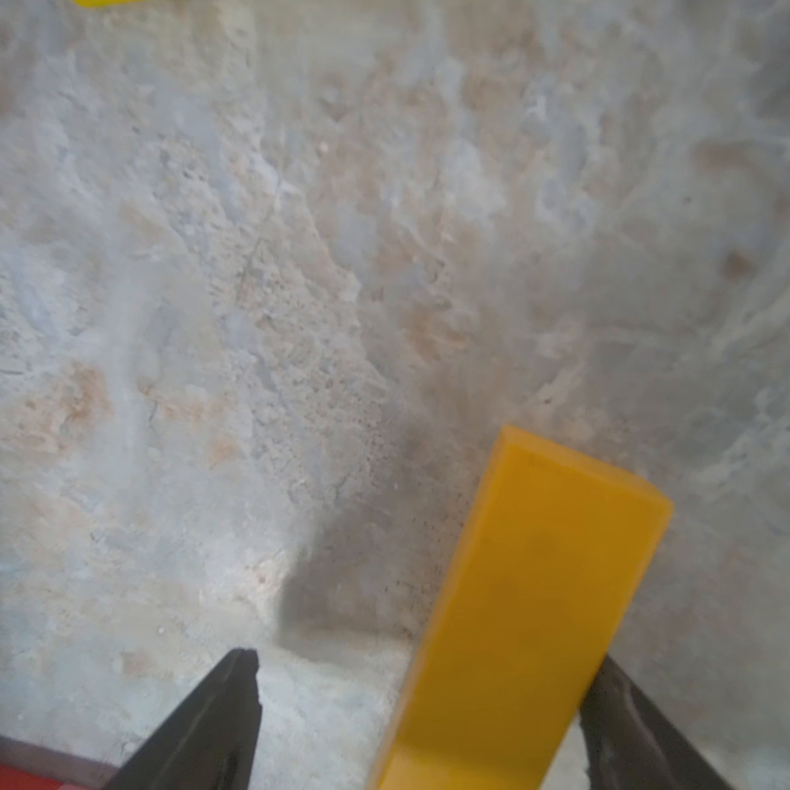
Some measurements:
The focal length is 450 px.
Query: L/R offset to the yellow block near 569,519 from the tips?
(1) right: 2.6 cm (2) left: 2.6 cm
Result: (1) right: 2.6 cm
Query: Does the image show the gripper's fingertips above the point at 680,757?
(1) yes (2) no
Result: (1) yes
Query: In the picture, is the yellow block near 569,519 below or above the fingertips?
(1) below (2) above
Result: (2) above
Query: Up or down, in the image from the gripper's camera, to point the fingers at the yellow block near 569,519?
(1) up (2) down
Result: (1) up
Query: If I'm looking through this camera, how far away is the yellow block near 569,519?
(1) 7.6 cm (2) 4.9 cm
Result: (1) 7.6 cm
